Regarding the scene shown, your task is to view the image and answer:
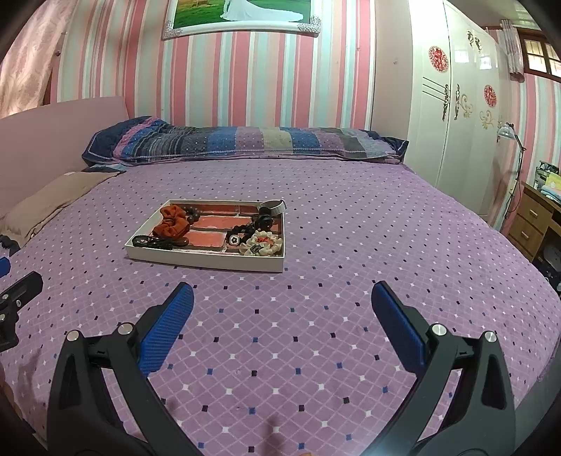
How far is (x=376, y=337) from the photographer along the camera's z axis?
10.01 inches

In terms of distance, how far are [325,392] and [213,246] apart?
0.35 metres

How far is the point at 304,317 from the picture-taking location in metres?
0.29

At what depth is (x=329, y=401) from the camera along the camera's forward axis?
179mm

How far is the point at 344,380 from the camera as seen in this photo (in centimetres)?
20.2

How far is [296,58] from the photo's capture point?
55.36 inches

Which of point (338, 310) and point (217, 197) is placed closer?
point (338, 310)

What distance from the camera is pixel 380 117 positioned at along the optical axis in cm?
151.7

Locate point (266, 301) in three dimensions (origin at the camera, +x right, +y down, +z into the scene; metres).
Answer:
(-0.021, 0.120, 0.318)

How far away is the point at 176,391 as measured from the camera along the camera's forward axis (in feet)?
0.57

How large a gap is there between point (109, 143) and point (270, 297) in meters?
1.52

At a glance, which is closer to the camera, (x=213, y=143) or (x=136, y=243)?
(x=136, y=243)

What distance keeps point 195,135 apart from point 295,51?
110.4 centimetres

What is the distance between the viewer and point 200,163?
106.3cm

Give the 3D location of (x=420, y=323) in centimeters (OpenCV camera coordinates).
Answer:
(5.7, 4.1, 6.7)

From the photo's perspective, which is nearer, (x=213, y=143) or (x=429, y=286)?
(x=429, y=286)

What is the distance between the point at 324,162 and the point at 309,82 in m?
0.91
